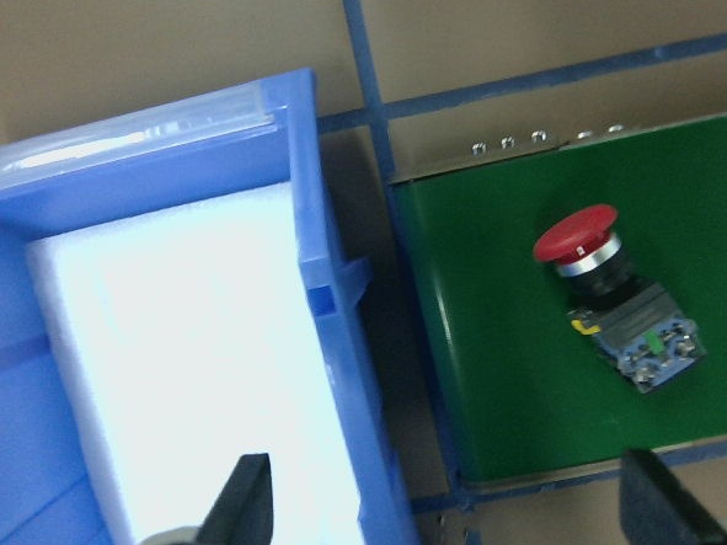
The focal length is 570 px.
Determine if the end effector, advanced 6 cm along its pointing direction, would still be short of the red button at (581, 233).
yep
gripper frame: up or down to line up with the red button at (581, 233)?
up
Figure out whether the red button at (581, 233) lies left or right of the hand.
right
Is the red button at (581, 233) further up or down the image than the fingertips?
up
